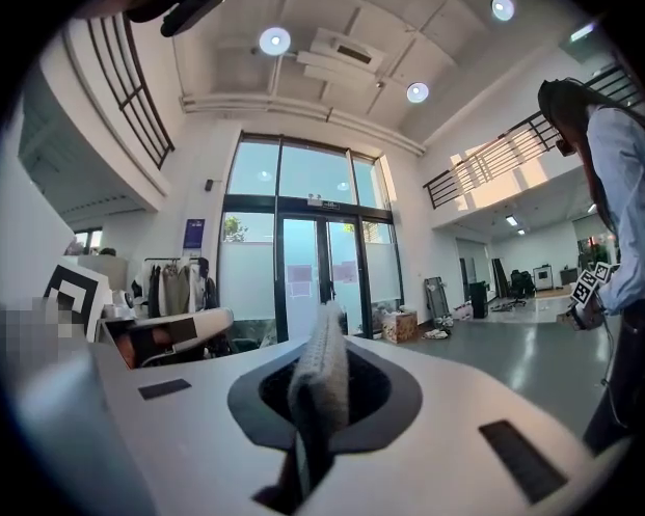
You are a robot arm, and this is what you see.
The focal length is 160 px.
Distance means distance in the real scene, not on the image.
The spot at (320,292) and the spot at (328,177): distance? Spell it out. Answer: eight feet
The spot at (212,140) and the spot at (413,141): distance? Spell it out. Answer: seventeen feet
The spot at (260,117) and the spot at (226,217): distance? Spell it out. Answer: eight feet
Estimate how far from the lens the spot at (212,140) is. Spell it out. Answer: eight feet
How far does the spot at (320,292) lie from the point of view of this shot? Spell it out. Answer: nine feet
Depth of the spot at (283,242) from the viewer? Spell it out. Answer: nine feet
Is the spot at (413,141) farther from the camera than the spot at (260,117), or is it the other way around? Answer: the spot at (413,141)
